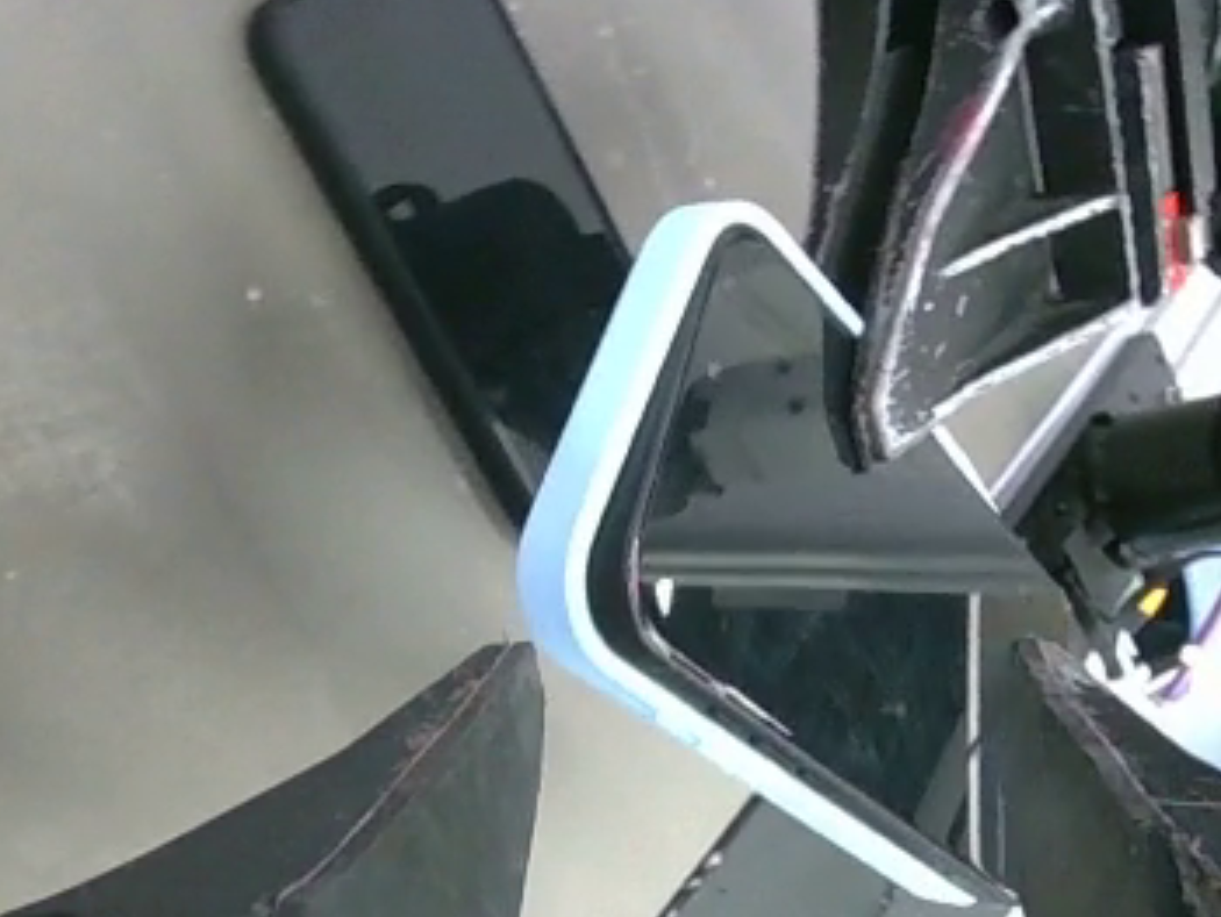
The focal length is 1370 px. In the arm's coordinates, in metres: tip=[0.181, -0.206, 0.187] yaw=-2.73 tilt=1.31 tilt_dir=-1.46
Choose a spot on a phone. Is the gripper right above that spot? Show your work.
Phone: pixel (402, 81)
Where the gripper would land: (102, 783)
Gap right in the picture: about 0.041 m
Gap up in the picture: about 0.172 m
Picture right, in the arm's axes = (cos(yaw), sin(yaw)) = (cos(-2.73), sin(-2.73)) = (-0.916, -0.400)
Picture up, in the arm's axes = (-sin(yaw), cos(yaw)) = (0.400, -0.916)
Move = gap right * picture right + gap up * picture up = 0.041 * (-0.916, -0.400) + 0.172 * (0.400, -0.916) = (0.031, -0.174) m
Goal = tip + move = (0.181, -0.206) + (0.031, -0.174) = (0.212, -0.380) m
Length of the move = sqrt(0.031^2 + (-0.174)^2) = 0.177 m
Lined up (within 0.02 m)? 0.177 >= 0.02, so no
